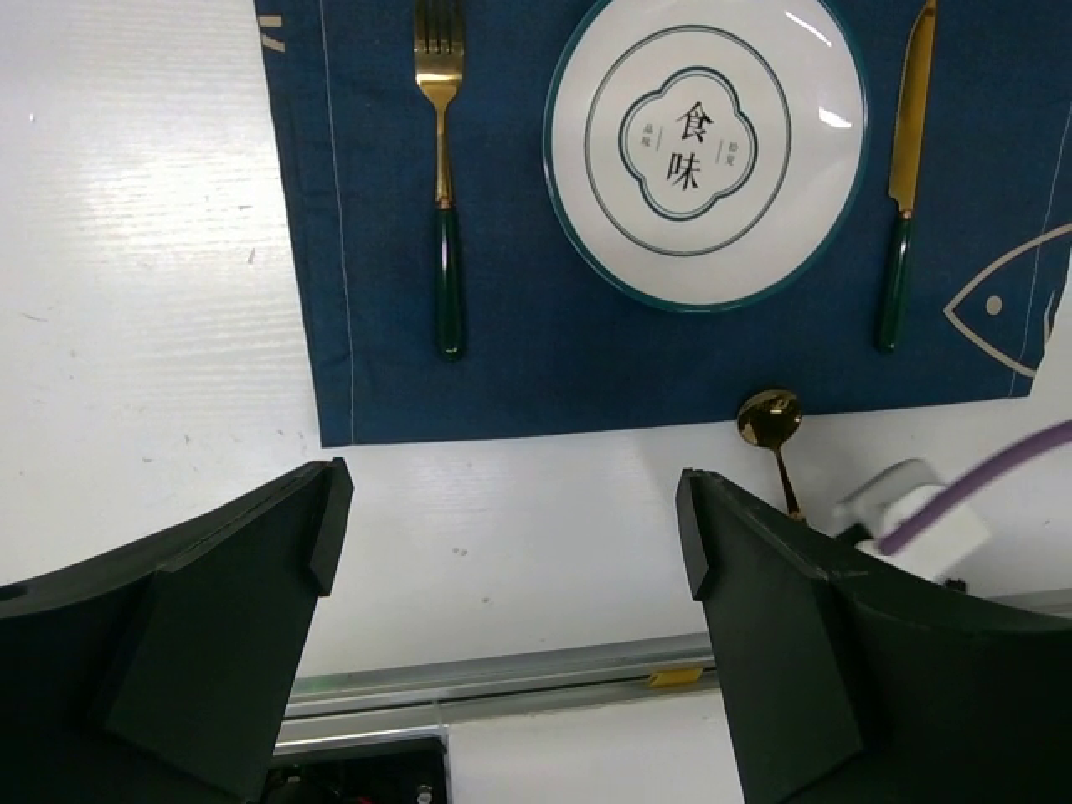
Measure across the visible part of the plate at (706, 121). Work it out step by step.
Actual span ≈ 17.8 cm
Opposite edges: (545, 154), (861, 154)
Apparent span = 861 − 545 = 316 px
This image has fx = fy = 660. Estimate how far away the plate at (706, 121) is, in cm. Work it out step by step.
Distance = focal length × actual span ÷ apparent span = 660 × 17.8 ÷ 316 = 37.2 cm
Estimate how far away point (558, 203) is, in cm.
35.6
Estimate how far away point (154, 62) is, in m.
0.315
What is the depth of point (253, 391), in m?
0.370
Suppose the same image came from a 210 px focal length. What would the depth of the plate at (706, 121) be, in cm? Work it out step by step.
Distance = focal length × actual span ÷ apparent span = 210 × 17.8 ÷ 316 = 11.8 cm
